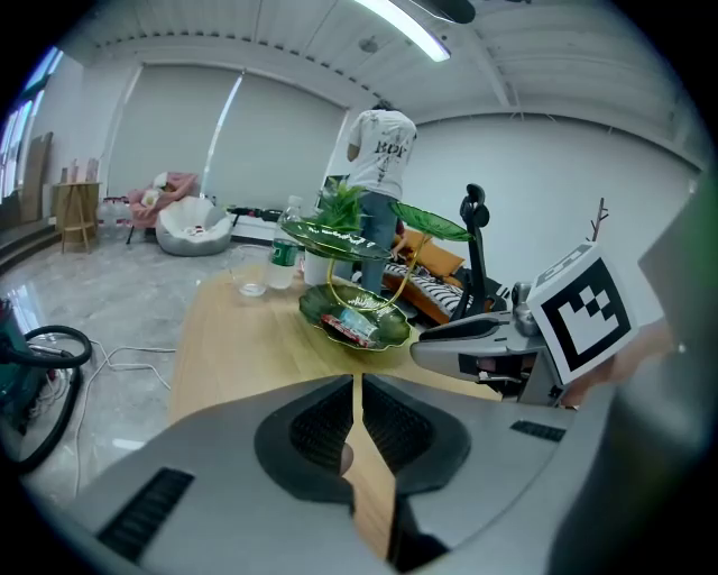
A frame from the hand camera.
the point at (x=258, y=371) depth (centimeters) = 19.8
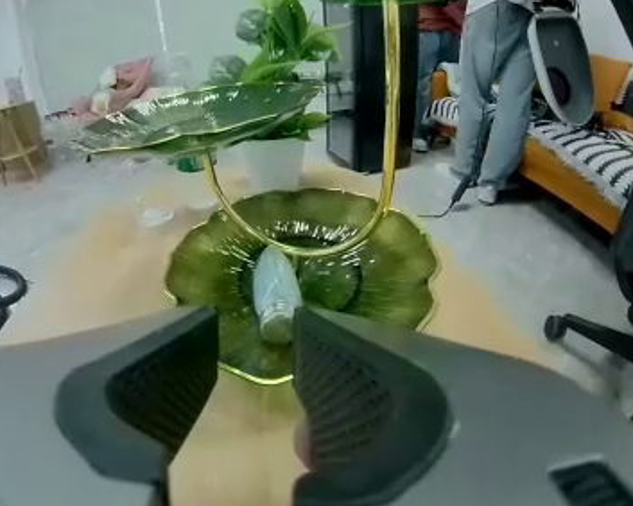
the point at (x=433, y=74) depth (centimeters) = 155.5
